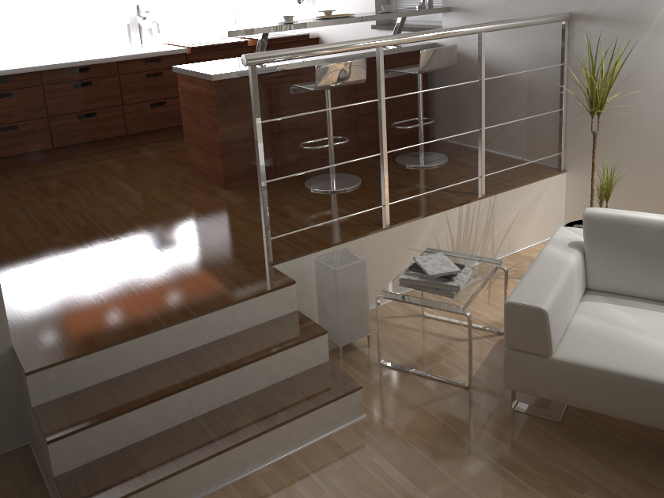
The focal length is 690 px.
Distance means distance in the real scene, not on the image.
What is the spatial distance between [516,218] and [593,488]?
2.14m

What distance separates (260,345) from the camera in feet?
10.1

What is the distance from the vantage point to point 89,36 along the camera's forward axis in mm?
5891

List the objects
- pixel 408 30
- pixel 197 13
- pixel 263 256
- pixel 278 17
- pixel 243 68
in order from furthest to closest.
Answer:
pixel 278 17 > pixel 197 13 > pixel 408 30 > pixel 243 68 > pixel 263 256

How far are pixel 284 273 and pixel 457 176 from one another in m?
1.66

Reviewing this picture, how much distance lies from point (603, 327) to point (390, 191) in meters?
1.87

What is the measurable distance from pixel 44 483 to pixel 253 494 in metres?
0.83

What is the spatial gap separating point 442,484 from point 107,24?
5090mm

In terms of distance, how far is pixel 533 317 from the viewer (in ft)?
8.88

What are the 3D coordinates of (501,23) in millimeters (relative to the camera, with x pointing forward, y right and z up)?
(3944, 999, 1320)

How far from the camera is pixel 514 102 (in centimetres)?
485

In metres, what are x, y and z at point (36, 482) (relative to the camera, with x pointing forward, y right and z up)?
(2.84, -1.15, -0.90)

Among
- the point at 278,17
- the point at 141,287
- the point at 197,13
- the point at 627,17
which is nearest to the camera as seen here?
the point at 141,287

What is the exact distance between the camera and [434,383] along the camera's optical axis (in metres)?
3.29

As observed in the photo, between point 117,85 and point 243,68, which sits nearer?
point 243,68

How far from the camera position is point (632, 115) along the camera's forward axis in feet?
13.5

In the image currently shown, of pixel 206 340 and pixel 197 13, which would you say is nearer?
pixel 206 340

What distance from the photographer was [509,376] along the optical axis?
2.86 metres

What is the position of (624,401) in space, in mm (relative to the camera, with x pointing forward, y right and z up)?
(2644, 1069, -549)

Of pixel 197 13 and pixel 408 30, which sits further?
pixel 197 13

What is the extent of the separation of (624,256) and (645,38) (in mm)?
1591

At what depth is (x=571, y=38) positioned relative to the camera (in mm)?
4312

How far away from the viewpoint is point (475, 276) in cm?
333
